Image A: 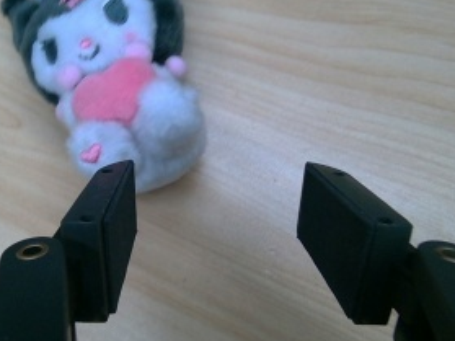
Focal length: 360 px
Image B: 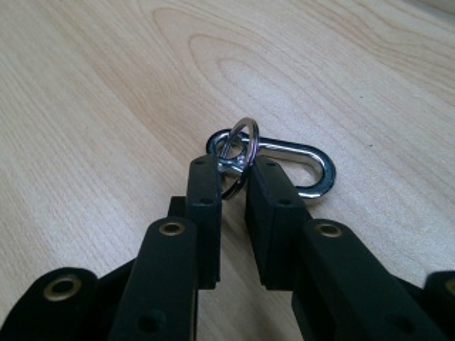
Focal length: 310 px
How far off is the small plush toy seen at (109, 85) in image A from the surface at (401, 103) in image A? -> 5.6 in
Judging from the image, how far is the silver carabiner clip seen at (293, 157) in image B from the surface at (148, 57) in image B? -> 3.4 in
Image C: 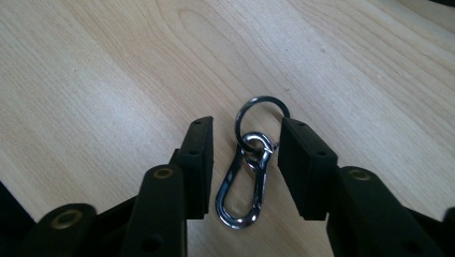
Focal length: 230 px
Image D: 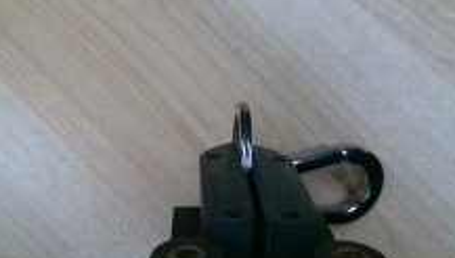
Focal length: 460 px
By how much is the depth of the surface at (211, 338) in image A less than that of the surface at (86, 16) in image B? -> 1.0 in
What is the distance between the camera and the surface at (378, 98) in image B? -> 5.0 in
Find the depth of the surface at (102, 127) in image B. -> 5.3 in
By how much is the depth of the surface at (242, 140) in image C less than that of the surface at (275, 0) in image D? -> 0.8 in
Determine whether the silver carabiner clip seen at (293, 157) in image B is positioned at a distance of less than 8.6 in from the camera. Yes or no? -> yes
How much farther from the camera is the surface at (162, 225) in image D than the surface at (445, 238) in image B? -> 1.1 in
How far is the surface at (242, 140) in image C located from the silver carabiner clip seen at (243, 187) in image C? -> 1.0 in
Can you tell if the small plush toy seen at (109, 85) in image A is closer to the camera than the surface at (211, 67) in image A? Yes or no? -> yes
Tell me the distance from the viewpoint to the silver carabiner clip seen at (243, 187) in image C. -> 4.8 in
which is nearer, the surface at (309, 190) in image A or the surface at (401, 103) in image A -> the surface at (309, 190) in image A
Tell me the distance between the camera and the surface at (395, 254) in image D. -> 5.1 in
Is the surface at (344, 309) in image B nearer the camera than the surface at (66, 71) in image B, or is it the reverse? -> the surface at (344, 309) in image B
